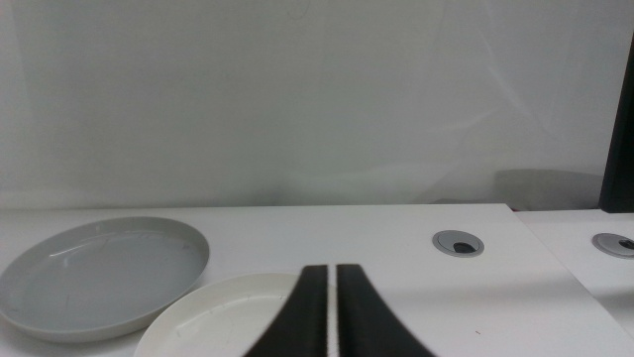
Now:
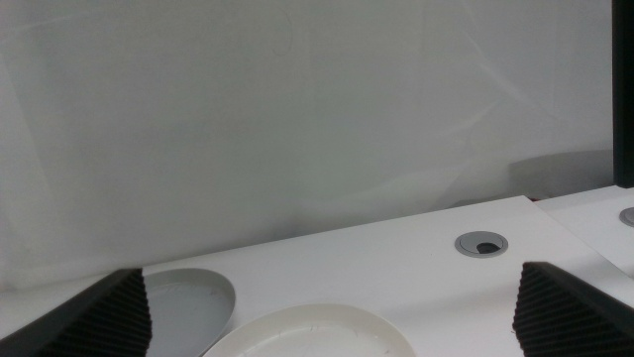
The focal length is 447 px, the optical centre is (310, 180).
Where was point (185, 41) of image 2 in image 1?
out of view
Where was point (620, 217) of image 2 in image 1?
[593, 240]
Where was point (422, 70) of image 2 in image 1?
[432, 62]
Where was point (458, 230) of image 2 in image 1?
[437, 226]
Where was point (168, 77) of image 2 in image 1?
[175, 19]
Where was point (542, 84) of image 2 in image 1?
[545, 99]
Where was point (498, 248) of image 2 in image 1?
[474, 250]
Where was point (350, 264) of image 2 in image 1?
[327, 241]
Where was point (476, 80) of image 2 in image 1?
[483, 83]
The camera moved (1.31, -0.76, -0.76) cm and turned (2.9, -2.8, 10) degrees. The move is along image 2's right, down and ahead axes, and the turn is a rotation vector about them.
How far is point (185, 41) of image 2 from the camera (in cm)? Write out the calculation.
Match in image 1: out of view, so can't triangulate
Estimated depth: about 52.7 cm
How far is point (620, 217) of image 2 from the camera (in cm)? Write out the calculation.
Match in image 1: (593, 240)
Lens distortion: small
Corrected for the turn = (593, 240) rotated by (-2.9, 2.8, -10) degrees = (635, 211)
Shift in x = 635 - 620 = 15 px
Pixels from centre = 635 - 310 = 325 px
Depth = (focal length * move right - pixels from centre * move ahead) / shift = (447 * 1.31 - 325 * (-0.76)) / 15 = (585.57 - (-247)) / 15 = 832.57 / 15 = 55.5 cm
